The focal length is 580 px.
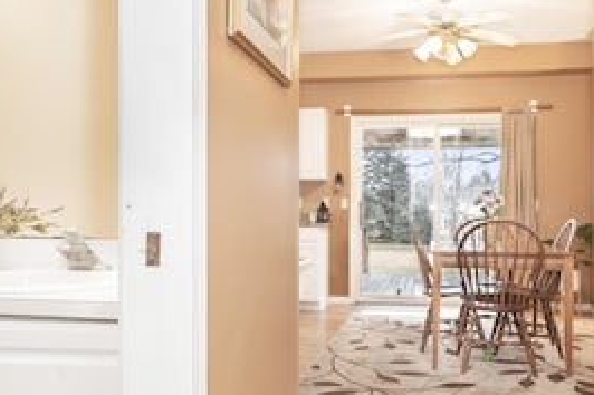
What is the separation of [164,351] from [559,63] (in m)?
6.02

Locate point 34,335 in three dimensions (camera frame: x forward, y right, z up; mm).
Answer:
(1214, -537, -291)

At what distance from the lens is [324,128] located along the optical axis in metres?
6.44

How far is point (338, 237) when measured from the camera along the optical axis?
6650mm

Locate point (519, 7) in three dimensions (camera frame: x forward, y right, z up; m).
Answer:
(5.07, 1.98, 1.66)

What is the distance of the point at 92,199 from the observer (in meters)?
1.86

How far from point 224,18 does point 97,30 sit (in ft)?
2.91

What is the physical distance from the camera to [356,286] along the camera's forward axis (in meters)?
6.56

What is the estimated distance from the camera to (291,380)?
1.69 m

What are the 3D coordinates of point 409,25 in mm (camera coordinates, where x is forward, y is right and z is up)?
(5562, 1104, 1622)

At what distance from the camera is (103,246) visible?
178cm

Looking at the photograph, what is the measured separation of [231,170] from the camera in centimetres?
119

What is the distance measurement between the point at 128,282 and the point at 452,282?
6153 millimetres

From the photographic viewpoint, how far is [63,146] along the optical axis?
1886mm

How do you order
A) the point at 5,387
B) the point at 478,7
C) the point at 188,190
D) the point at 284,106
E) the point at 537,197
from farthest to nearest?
the point at 537,197
the point at 478,7
the point at 284,106
the point at 5,387
the point at 188,190

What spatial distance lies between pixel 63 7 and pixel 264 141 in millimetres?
931

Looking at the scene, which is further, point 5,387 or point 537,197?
point 537,197

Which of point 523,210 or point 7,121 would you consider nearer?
point 7,121

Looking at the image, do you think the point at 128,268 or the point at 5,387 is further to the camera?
the point at 5,387

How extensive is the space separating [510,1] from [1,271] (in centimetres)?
456

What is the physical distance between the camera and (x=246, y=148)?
1294 millimetres

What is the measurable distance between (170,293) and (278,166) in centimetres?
66

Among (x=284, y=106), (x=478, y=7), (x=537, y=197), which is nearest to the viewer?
(x=284, y=106)
